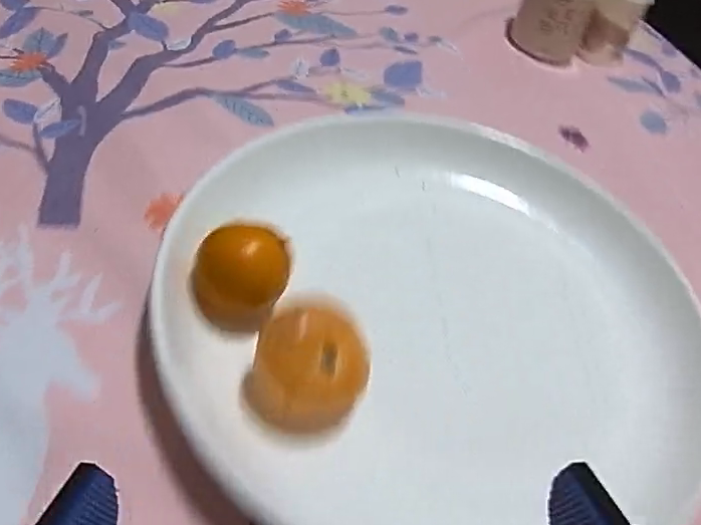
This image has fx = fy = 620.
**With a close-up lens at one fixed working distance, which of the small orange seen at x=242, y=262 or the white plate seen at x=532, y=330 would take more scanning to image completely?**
The white plate

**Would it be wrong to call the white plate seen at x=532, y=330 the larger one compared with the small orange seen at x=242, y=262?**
No

